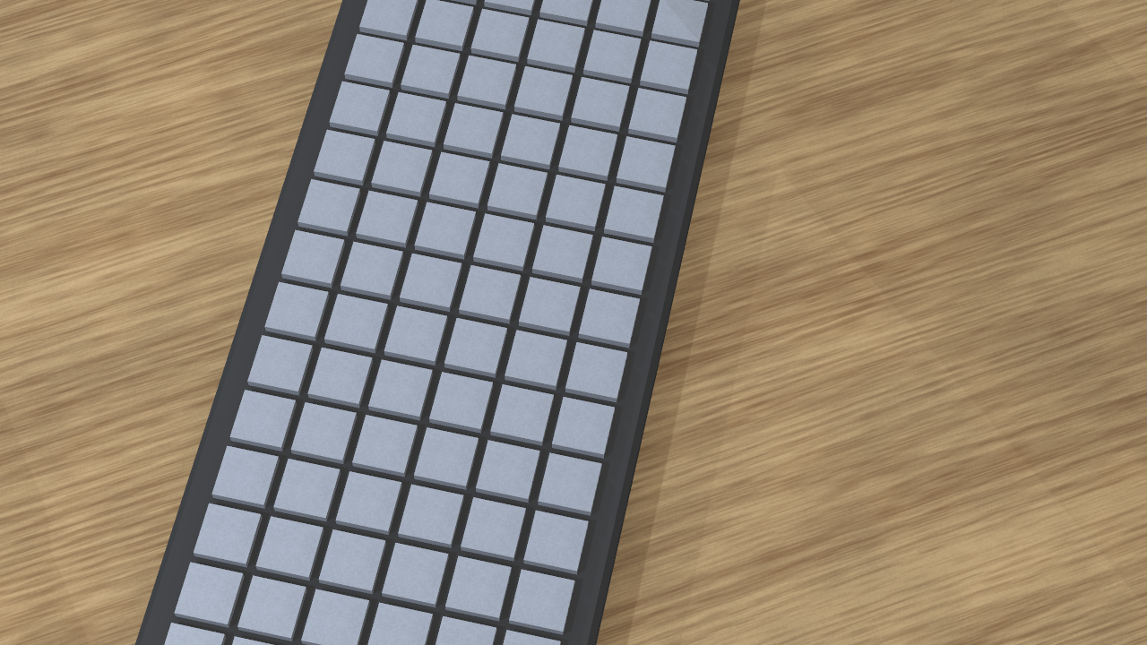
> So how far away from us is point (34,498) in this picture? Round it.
Roughly 0.67 m.
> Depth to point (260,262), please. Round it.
Roughly 0.69 m.
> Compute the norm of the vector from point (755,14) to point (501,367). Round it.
Roughly 0.17 m.
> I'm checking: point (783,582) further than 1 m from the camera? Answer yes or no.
No.
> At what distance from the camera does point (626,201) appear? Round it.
Roughly 0.70 m.
